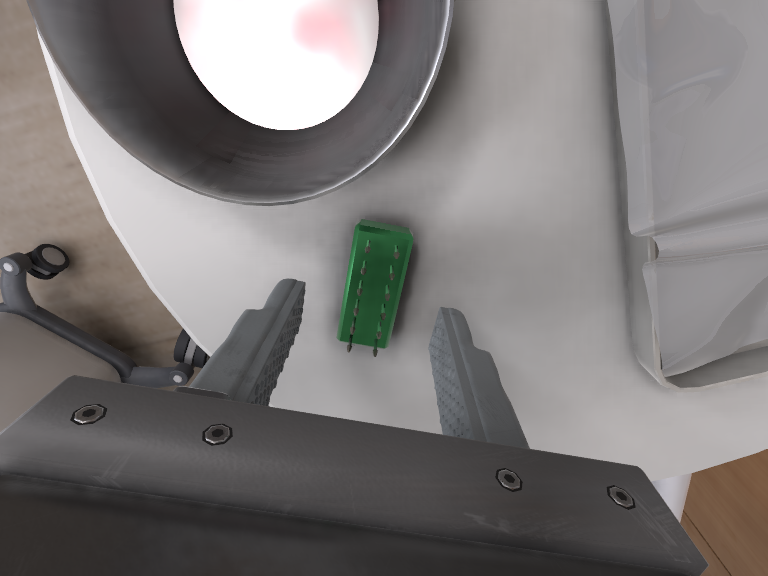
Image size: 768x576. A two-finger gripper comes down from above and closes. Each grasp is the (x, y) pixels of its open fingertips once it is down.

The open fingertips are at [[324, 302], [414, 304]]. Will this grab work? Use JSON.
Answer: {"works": true}

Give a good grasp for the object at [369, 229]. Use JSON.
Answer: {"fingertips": [[322, 275], [423, 294]]}

